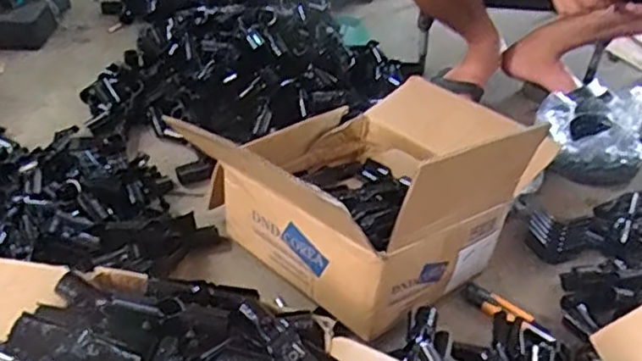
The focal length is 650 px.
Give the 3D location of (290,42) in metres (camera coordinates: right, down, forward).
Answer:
(-0.057, -0.261, 1.231)

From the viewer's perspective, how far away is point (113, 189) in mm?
997

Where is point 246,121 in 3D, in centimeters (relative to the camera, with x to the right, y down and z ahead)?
(-14.0, -11.1, 122.2)

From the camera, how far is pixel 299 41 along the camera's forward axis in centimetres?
124.8

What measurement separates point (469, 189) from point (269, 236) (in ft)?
0.963

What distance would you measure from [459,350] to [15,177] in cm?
73.4

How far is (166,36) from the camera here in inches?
53.53

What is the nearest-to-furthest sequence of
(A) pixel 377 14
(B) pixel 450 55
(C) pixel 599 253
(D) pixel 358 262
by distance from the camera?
(D) pixel 358 262 → (C) pixel 599 253 → (B) pixel 450 55 → (A) pixel 377 14

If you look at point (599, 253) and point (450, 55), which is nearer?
point (599, 253)

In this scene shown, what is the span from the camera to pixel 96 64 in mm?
1368

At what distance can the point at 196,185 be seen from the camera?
1.122 metres

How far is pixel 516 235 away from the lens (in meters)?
1.084

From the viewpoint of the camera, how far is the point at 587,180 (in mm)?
1188

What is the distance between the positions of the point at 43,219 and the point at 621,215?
0.907 meters

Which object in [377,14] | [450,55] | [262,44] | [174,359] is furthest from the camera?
[377,14]

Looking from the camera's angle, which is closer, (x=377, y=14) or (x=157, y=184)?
(x=157, y=184)

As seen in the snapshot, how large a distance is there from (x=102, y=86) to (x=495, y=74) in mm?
838

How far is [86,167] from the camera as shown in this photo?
3.517 ft

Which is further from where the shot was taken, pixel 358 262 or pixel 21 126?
pixel 21 126

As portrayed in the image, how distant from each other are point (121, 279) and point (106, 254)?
0.331 ft

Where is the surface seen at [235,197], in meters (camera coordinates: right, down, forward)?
(-0.128, 0.025, 0.975)

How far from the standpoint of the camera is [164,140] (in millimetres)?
1233

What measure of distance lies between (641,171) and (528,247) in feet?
1.014
